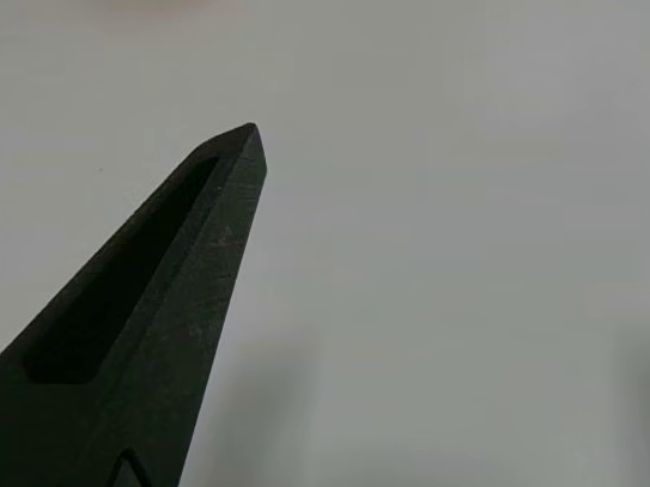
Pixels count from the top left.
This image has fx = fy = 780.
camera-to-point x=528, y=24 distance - 33.7 cm.
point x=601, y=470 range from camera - 20.0 cm.
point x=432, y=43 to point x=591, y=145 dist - 9.6 cm.
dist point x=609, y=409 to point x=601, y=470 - 1.8 cm.
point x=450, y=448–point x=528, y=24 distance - 20.6 cm.
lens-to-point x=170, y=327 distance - 10.7 cm.
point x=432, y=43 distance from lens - 34.0 cm.
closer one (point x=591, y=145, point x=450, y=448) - Point x=450, y=448.
